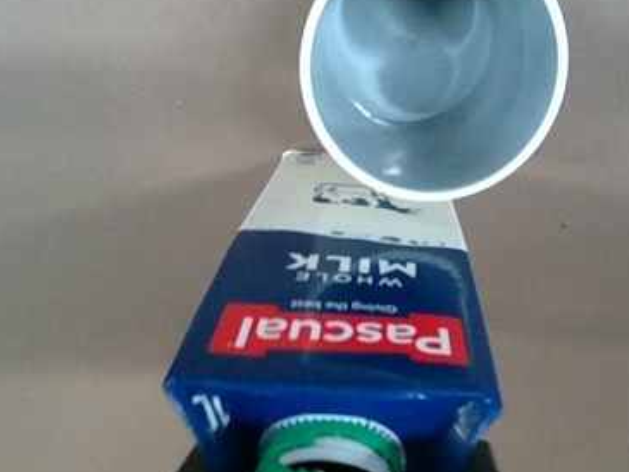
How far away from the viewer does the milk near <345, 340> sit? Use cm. About 14.4 cm.
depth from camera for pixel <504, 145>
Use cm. About 20.8 cm.
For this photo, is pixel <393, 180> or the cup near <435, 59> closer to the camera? Pixel <393, 180>.
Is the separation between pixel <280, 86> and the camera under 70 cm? Yes.
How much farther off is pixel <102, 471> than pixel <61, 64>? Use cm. About 8.3 cm.
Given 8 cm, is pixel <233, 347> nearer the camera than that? No.
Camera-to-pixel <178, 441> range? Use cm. About 37.0 cm.
